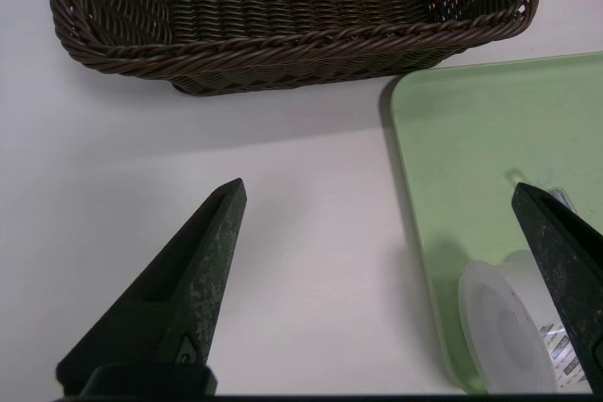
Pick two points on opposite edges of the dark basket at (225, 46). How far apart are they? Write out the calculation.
True size ≈ 24.5 cm
Opposite edges: (64, 47), (469, 47)
Apparent size = 469 - 64 = 405 px
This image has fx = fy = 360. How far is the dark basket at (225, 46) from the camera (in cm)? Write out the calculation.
Distance = focal length * true size / apparent size = 360 * 24.5 / 405 = 21.8 cm
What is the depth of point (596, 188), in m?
0.313
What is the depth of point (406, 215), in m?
0.294
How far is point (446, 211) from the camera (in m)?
0.297
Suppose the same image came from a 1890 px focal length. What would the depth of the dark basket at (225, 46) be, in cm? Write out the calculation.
Distance = focal length * true size / apparent size = 1890 * 24.5 / 405 = 114.3 cm
